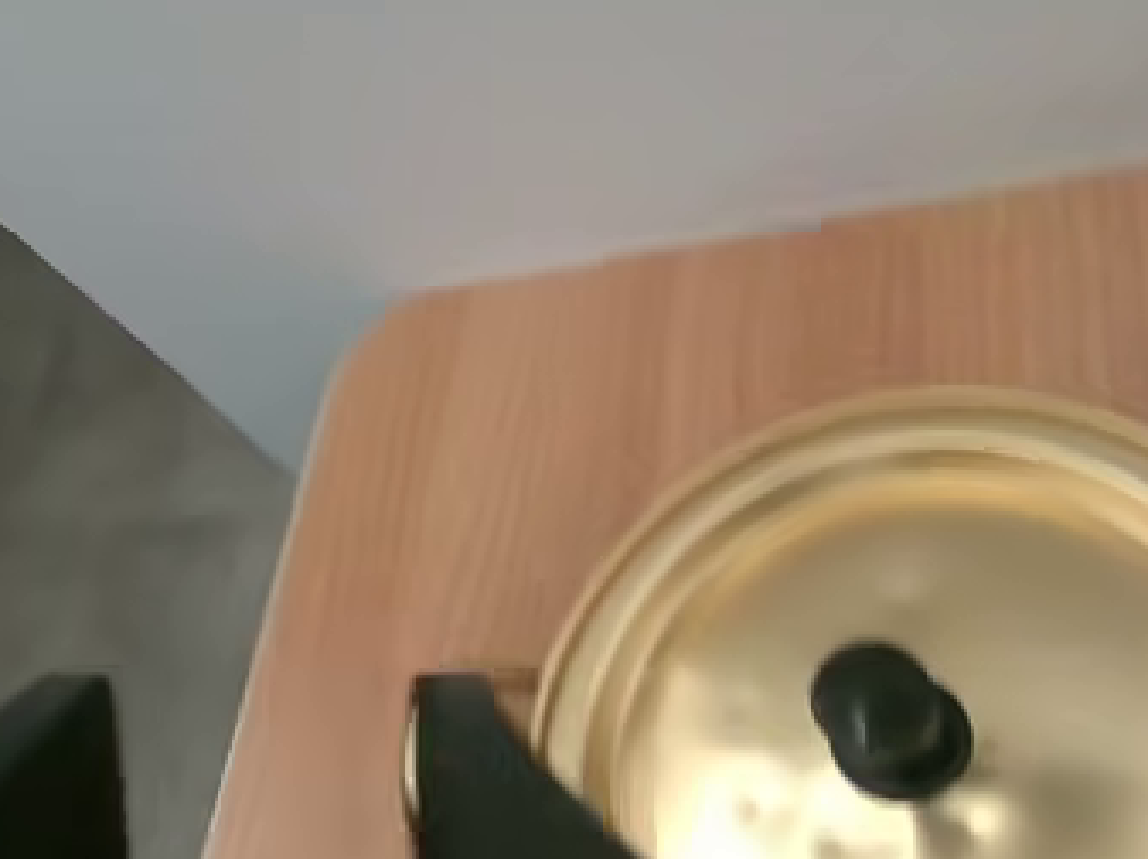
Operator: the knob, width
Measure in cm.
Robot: 3.3 cm
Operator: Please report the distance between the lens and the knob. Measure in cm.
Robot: 24.9 cm
